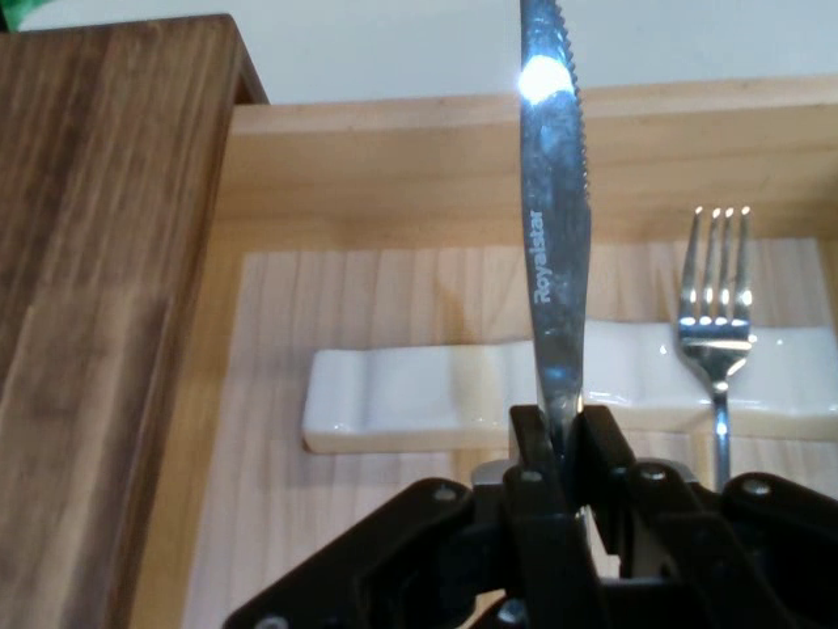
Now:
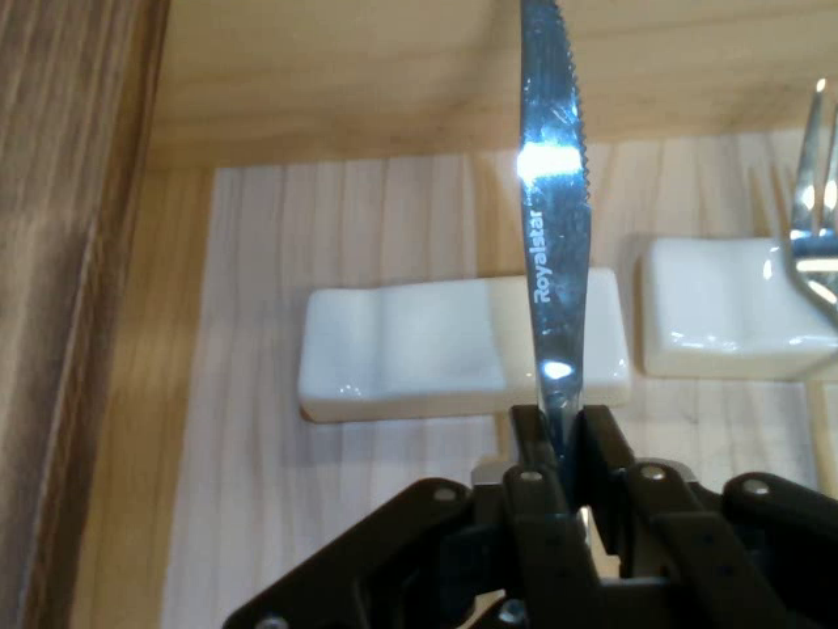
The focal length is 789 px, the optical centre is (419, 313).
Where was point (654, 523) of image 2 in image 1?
on the gripper
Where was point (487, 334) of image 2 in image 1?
[450, 388]
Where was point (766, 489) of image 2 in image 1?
on the gripper
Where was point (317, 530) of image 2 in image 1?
[312, 538]
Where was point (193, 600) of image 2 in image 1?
[211, 591]
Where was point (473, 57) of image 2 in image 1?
[446, 180]
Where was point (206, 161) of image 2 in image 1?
[237, 247]
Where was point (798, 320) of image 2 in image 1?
[683, 385]
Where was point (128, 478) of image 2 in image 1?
[164, 495]
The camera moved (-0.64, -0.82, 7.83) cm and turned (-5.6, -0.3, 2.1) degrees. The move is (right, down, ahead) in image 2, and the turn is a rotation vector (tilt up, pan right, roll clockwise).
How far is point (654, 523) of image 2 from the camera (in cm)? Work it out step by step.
Same point in image 1: it moves with the camera, so can't triangulate
Depth ~ 11.5 cm
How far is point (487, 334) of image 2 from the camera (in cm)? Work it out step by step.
Same point in image 1: (450, 388)
Lens distortion: small
With the camera's turn undone = (450, 388) rotated by (5.6, 0.3, -2.1) degrees = (455, 309)
Disparity in x = 455 - 487 = -32 px
Pixels from centre = 455 - 419 = 36 px
Depth = (focal length * move right - pixels from centre * move ahead) / disparity = (789 * (-0.64) - 36 * 7.83) / (-32) = (-504.96 - 281.88) / (-32) = -786.84 / (-32) = 24.6 cm
